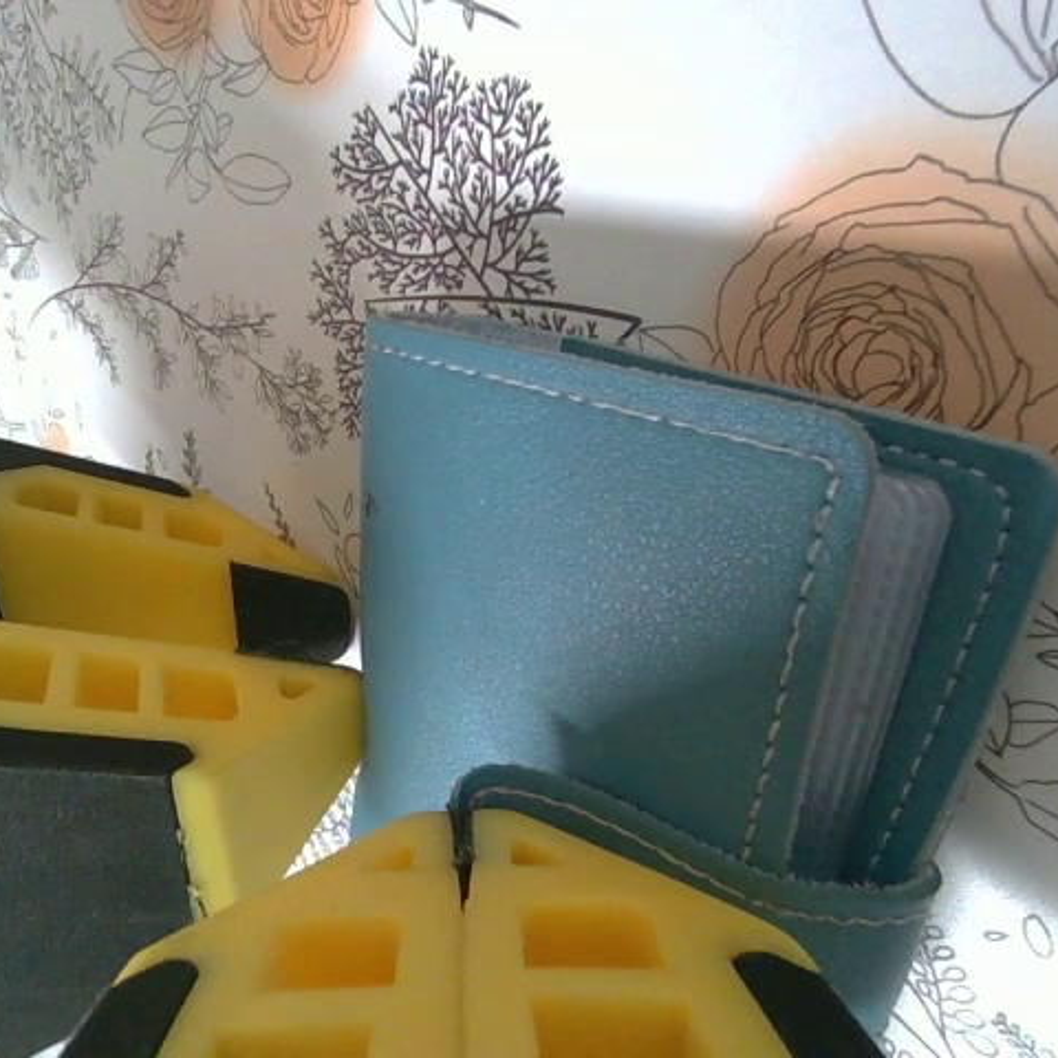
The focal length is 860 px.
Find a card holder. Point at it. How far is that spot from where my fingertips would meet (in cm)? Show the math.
Where the fingertips would meet: pixel (462, 856), depth ≈ 9.3 cm
Card holder: pixel (613, 541), depth ≈ 8.5 cm
Ahead = object depth - fingertip depth = 8.5 - 9.3 = -0.8 cm
Right of the fingertips ≈ 1.5 cm
Down from the fingertips ≈ -3.4 cm
Straight-line distance = √(ahead² + right² + down²) = √((-0.8)² + 1.5² + (-3.4)²) = 3.8 cm
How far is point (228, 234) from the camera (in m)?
0.159
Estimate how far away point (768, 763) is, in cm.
7.8
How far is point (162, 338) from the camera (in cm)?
18.4
